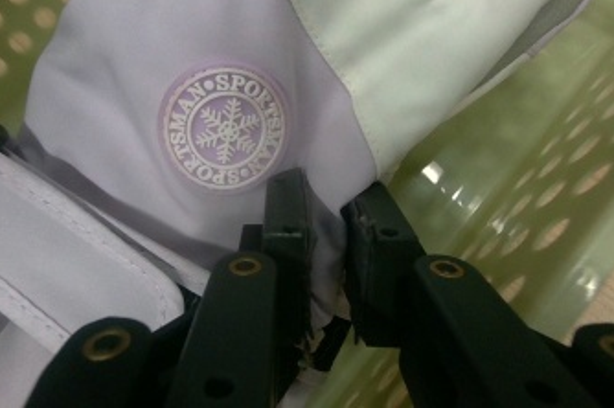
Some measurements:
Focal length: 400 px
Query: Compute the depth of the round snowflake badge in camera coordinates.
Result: 8.3 centimeters
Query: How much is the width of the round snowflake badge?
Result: 2.6 centimeters
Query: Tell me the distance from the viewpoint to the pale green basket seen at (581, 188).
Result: 8.6 centimeters
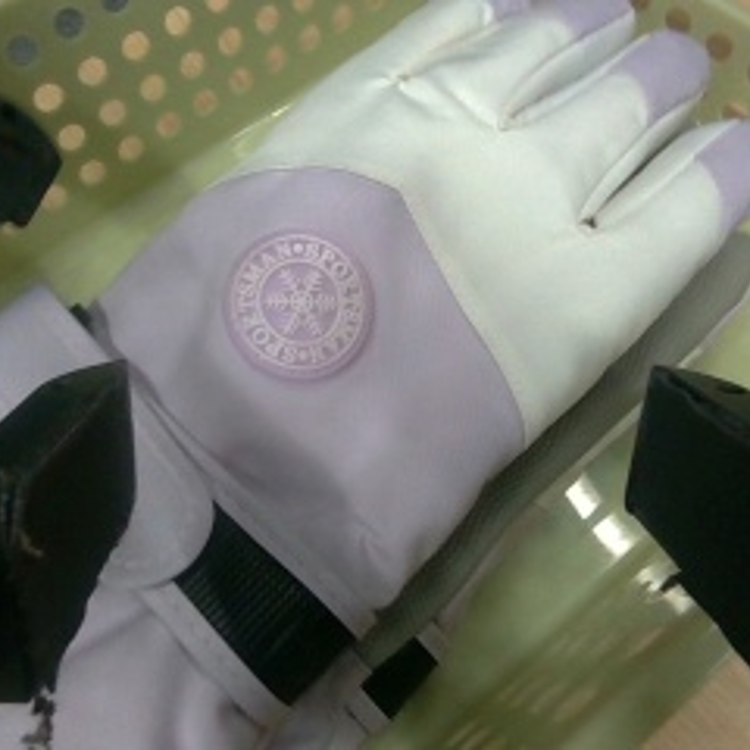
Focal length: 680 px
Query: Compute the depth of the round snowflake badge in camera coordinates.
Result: 13.4 centimeters
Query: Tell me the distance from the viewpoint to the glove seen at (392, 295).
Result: 14.0 centimeters
